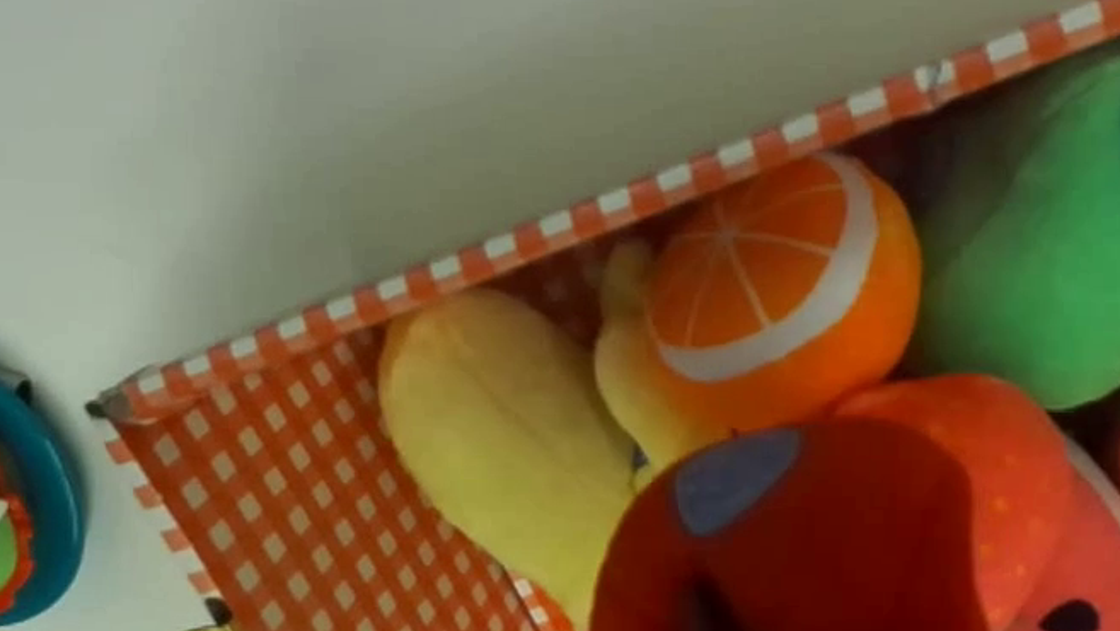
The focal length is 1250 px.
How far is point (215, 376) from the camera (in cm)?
23.0
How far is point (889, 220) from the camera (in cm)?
23.5
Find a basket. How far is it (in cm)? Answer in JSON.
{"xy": [536, 241], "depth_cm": 20.9}
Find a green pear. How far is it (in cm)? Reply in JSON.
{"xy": [1064, 224], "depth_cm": 22.9}
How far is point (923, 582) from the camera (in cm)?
15.2
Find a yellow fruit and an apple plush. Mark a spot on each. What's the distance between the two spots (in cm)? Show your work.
Yellow fruit: pixel (503, 428), depth ~ 27.8 cm
Apple plush: pixel (825, 549), depth ~ 15.7 cm
Gap in the image plane ~ 5.2 cm
Depth gap = 27.8 - 15.7 = 12.1 cm
Total distance = sqrt(gap in the image plane**2 + depth gap**2) = sqrt(5.2**2 + 12.1**2) = 13.2 cm
